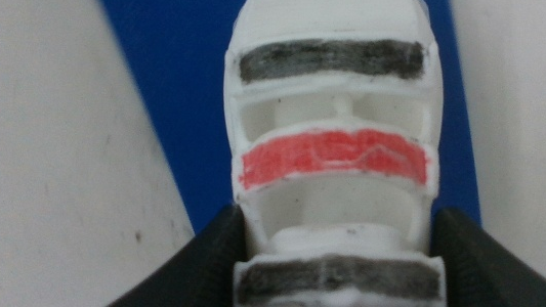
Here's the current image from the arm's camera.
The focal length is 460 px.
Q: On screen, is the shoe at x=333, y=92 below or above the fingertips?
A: above
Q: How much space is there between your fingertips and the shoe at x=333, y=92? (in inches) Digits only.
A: 1.8
